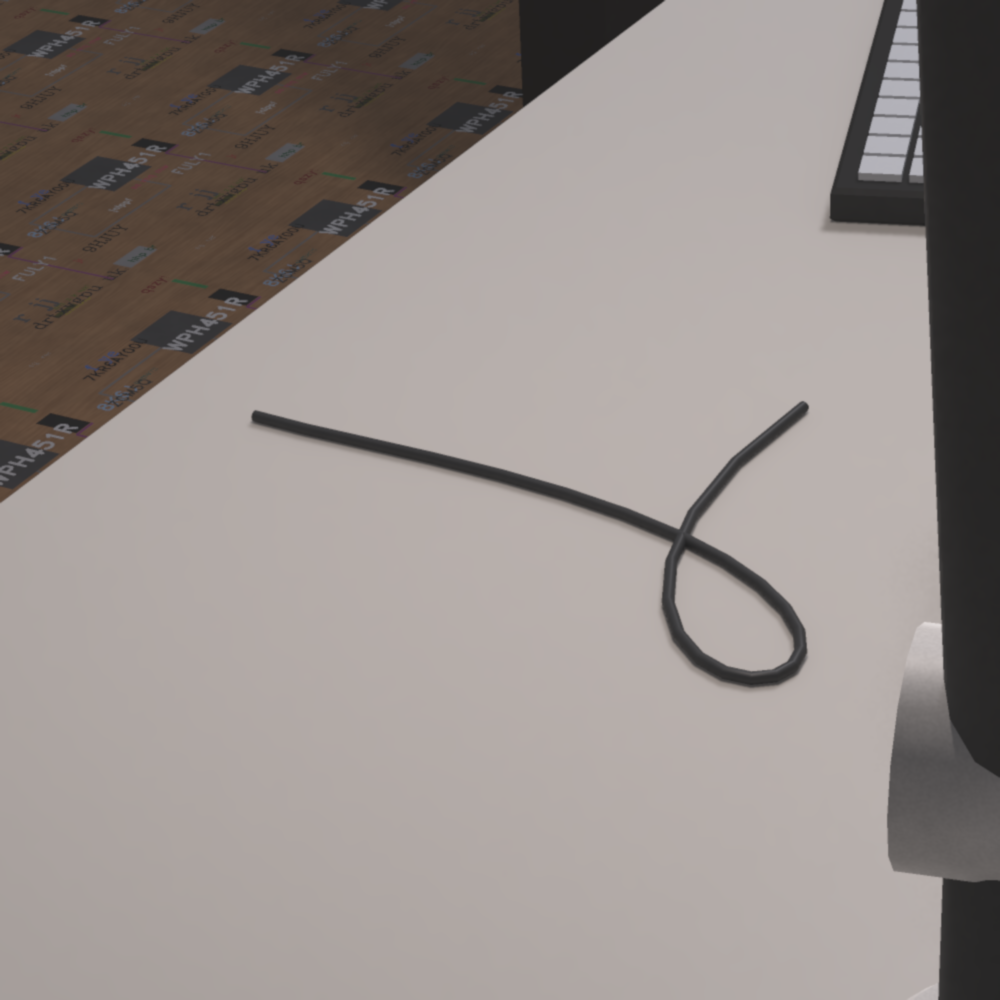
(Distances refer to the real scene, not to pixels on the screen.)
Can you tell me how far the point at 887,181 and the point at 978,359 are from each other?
0.631 metres

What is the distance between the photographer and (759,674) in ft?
2.960

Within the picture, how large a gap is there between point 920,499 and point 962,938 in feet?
1.092

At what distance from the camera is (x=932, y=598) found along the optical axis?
94.1 cm

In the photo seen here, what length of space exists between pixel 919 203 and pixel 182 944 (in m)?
0.483

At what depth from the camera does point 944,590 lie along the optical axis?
616 millimetres

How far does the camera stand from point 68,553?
0.985 meters

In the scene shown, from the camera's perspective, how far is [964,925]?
0.674m

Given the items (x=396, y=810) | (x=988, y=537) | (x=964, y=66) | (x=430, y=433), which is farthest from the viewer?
(x=430, y=433)

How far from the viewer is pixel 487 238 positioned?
1.177 metres

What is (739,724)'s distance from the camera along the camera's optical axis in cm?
88.7

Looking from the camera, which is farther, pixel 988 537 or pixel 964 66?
pixel 988 537

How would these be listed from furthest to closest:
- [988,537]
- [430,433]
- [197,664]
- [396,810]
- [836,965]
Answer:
[430,433]
[197,664]
[396,810]
[836,965]
[988,537]

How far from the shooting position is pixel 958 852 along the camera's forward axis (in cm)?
65.2

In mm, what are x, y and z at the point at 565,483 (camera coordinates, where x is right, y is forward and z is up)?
(21, 1012, 5)

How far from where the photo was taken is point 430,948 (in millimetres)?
803

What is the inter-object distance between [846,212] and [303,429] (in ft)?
0.812

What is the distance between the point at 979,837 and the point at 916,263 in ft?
1.714

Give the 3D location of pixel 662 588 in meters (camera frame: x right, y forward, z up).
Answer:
(0.049, 0.953, -0.027)

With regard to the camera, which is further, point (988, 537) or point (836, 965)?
point (836, 965)

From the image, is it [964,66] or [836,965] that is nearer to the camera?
[964,66]

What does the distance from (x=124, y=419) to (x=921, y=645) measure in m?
0.461

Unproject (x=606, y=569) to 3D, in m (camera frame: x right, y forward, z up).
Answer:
(0.033, 0.964, -0.021)
